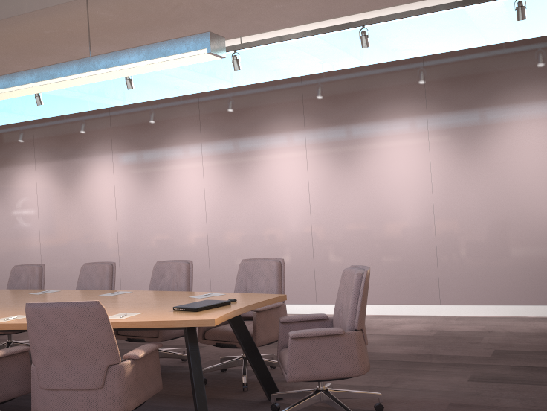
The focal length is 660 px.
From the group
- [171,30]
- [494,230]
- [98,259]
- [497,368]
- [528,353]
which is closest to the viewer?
[497,368]

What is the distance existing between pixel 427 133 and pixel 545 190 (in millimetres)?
1438

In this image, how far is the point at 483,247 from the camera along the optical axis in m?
7.49

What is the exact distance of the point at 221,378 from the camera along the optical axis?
17.9ft

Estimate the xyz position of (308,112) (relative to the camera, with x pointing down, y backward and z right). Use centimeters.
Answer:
(-119, -839, 44)

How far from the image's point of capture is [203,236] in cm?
911

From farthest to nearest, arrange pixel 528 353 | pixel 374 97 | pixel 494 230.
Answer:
pixel 374 97 → pixel 494 230 → pixel 528 353

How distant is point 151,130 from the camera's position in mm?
9444

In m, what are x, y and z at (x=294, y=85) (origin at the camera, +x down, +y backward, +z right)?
(-1.53, -8.46, 0.27)

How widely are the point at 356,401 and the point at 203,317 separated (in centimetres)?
137

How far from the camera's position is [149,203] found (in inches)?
374

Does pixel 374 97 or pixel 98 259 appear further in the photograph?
pixel 98 259

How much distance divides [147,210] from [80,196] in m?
1.27

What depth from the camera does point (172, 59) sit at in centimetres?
437

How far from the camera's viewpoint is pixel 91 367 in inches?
137

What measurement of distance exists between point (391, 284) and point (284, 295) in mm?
3548

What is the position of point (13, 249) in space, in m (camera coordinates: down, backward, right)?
(0.72, -10.70, -4.24)

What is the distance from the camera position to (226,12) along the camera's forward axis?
5706 mm

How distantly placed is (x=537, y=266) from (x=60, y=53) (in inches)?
219

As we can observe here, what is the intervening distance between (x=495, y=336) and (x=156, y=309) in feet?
11.8

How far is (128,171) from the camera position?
9640 mm

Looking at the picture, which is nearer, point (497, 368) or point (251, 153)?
point (497, 368)

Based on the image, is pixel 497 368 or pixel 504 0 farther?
pixel 504 0
